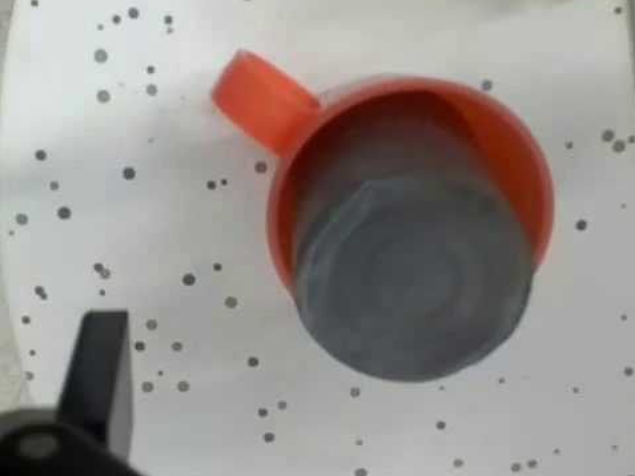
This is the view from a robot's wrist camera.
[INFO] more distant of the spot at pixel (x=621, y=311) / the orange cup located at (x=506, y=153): the spot at pixel (x=621, y=311)
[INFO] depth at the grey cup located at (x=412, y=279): 17.7 centimeters
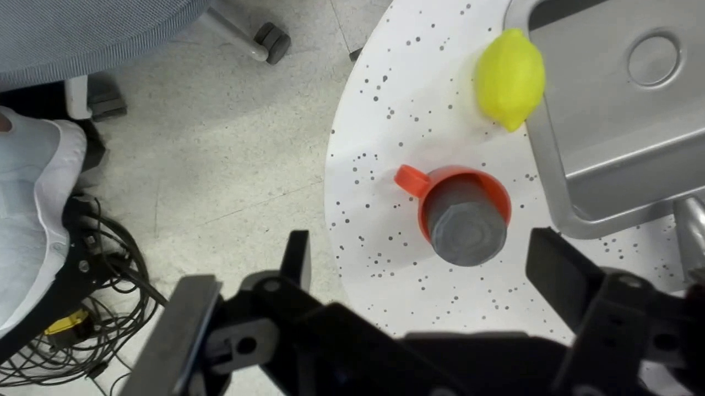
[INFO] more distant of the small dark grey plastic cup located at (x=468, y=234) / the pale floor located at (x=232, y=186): the pale floor
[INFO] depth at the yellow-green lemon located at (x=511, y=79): 23.4 centimeters
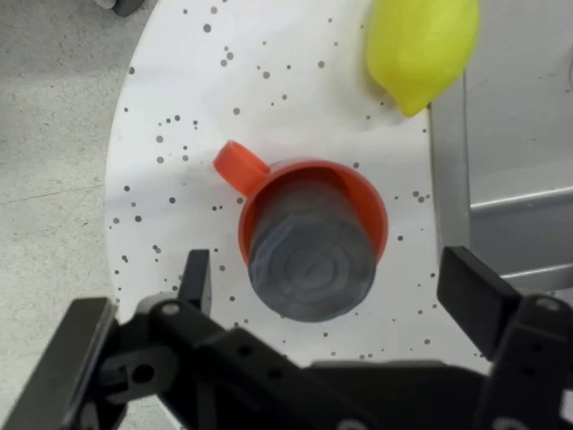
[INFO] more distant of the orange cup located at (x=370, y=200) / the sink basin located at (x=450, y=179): the sink basin
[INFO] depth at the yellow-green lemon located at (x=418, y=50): 15.7 centimeters
